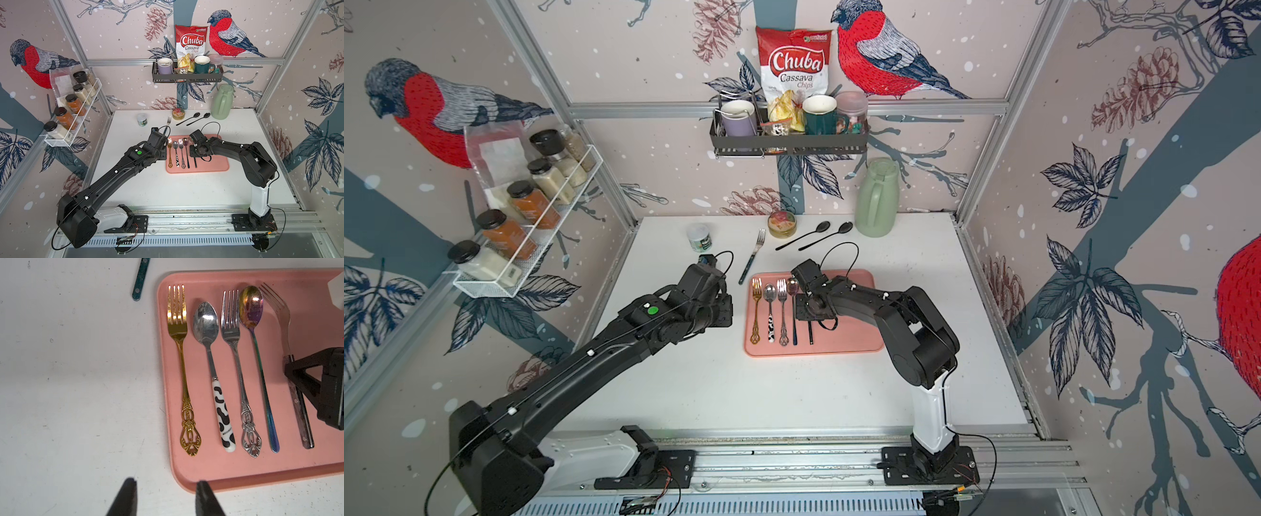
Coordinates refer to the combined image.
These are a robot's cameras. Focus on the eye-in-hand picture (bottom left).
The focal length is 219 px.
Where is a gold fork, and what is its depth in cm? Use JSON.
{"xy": [177, 332], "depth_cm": 29.3}
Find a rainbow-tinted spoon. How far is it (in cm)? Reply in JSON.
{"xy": [251, 306], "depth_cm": 30.1}
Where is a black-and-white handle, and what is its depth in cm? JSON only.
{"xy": [223, 416], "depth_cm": 27.2}
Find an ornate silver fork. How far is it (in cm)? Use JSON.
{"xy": [232, 332], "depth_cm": 30.4}
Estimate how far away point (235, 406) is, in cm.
28.9
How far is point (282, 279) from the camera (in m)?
0.337
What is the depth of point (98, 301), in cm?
30.2
